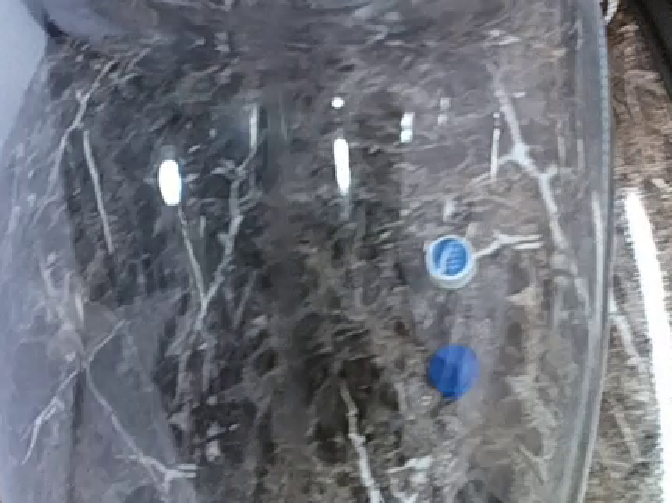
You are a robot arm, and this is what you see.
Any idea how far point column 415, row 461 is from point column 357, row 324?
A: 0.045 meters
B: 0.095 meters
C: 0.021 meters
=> B
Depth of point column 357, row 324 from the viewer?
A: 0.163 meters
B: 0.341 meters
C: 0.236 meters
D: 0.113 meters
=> B
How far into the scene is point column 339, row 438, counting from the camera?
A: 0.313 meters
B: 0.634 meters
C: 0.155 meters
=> A
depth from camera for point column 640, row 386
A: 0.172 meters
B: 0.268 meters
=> B
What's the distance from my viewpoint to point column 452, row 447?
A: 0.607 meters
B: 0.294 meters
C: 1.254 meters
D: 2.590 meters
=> B
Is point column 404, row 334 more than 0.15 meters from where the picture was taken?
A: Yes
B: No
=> A
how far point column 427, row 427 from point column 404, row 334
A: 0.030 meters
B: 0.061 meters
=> B
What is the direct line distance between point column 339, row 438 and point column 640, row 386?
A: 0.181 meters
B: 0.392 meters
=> A
